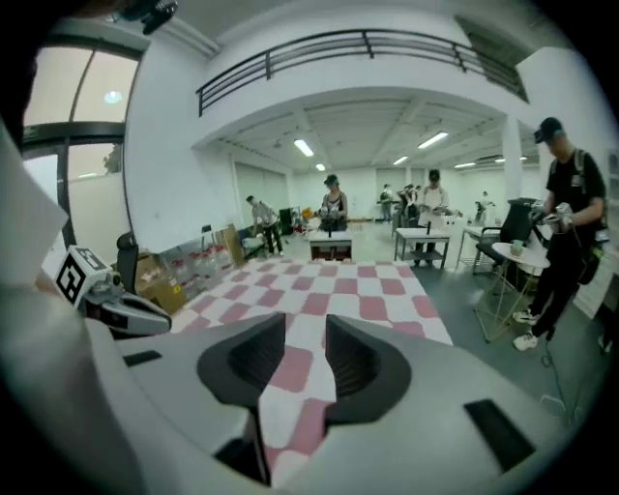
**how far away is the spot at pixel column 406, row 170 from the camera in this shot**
Approximately 5111 mm.

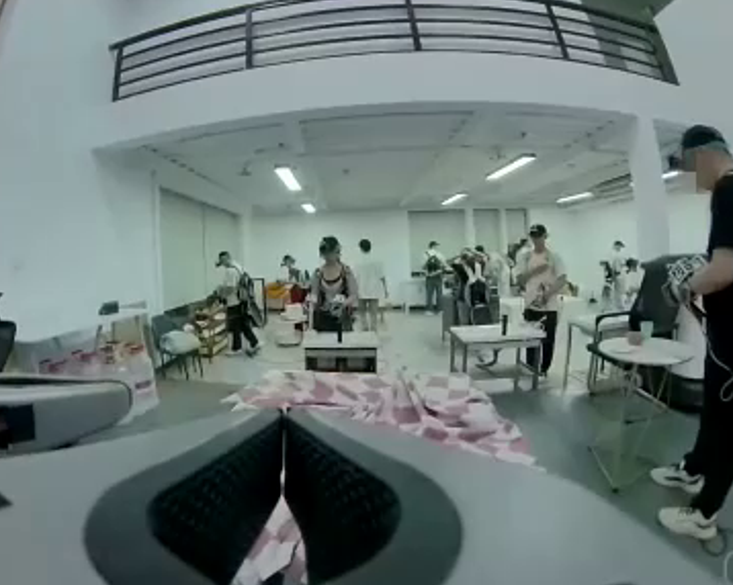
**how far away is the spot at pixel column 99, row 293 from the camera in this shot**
Approximately 2359 mm.

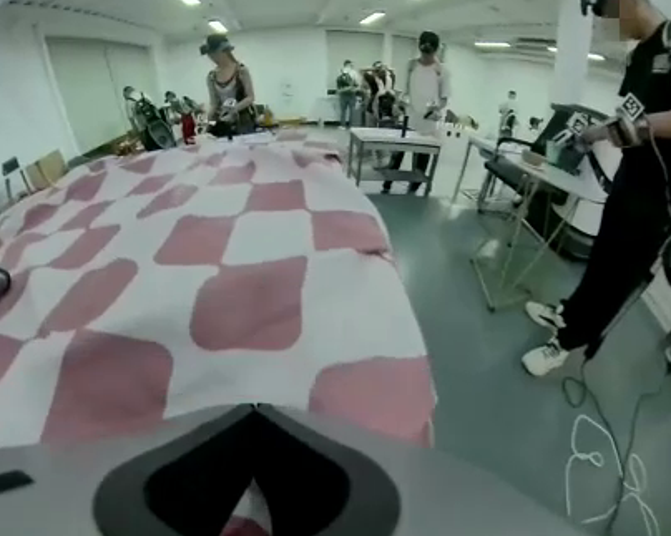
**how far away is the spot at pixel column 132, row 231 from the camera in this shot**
Approximately 215 mm.

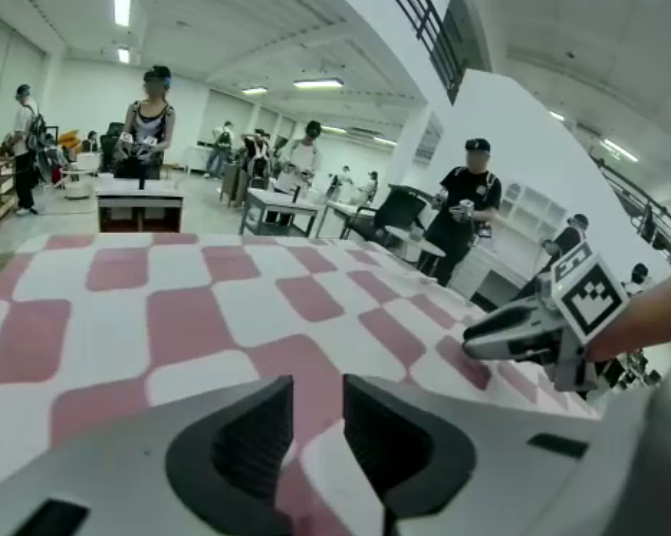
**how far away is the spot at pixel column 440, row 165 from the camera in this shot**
Approximately 3445 mm.

